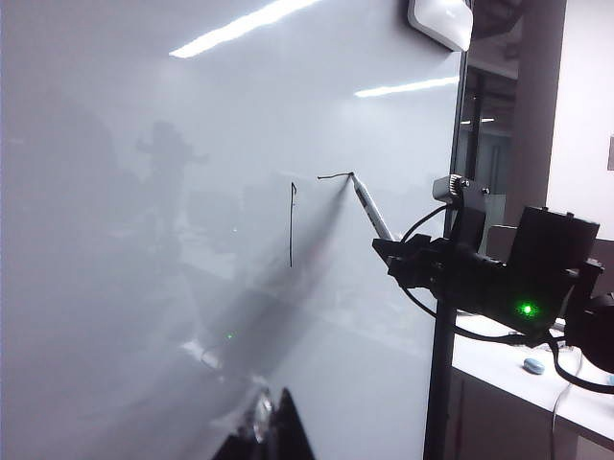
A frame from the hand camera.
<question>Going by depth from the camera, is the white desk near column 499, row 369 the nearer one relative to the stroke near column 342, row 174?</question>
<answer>No.</answer>
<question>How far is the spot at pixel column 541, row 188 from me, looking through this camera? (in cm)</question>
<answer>Maybe 297.5 centimeters.</answer>
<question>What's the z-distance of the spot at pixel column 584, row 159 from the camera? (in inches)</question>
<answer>Close to 114.0 inches.</answer>
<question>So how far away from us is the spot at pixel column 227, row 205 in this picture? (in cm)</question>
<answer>Roughly 45.6 centimeters.</answer>
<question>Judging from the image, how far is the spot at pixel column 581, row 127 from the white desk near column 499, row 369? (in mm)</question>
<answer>The distance is about 2297 millimeters.</answer>
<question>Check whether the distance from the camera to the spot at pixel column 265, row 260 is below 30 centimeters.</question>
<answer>No.</answer>
